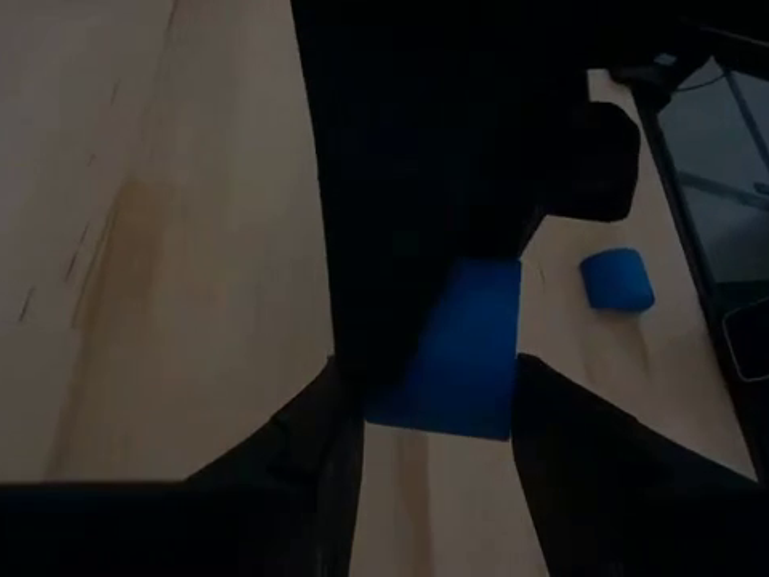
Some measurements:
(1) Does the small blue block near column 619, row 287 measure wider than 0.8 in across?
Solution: Yes
